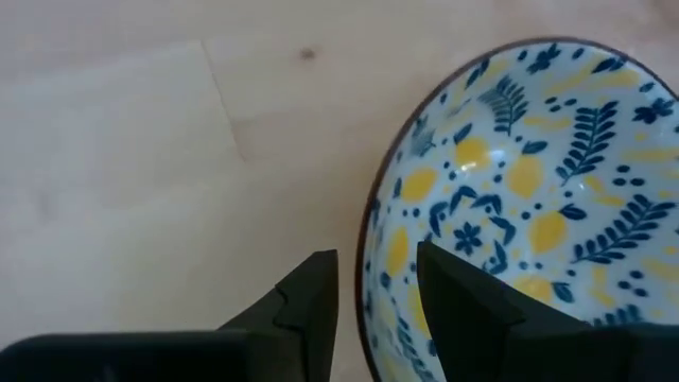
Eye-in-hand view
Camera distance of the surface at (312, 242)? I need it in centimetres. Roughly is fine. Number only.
14
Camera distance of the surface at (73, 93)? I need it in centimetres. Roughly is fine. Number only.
11
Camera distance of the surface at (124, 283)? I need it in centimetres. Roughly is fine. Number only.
12
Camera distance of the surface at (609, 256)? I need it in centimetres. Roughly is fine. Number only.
12
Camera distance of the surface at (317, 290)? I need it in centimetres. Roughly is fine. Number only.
7
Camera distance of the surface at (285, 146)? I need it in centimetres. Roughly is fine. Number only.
13
